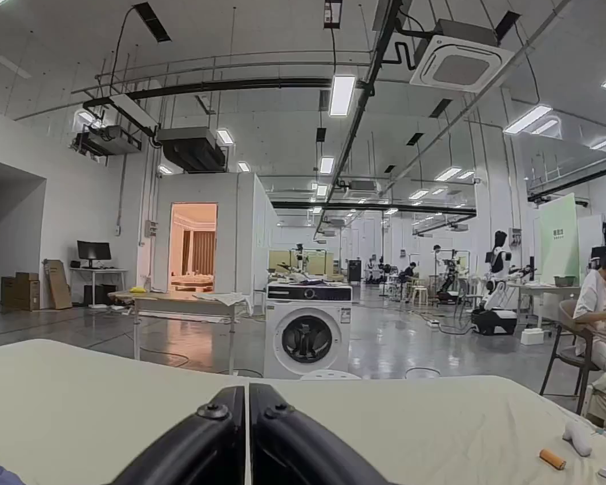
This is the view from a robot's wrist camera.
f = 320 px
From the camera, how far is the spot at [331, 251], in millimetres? 8532 millimetres from the camera.
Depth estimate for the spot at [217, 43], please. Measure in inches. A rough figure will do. Estimated at 219 inches.
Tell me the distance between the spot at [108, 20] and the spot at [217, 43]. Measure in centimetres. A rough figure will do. Looks like 221 centimetres.
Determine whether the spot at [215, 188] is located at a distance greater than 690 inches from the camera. no
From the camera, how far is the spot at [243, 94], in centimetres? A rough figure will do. About 768 centimetres.
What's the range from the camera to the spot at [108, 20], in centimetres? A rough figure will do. Approximately 435 centimetres.
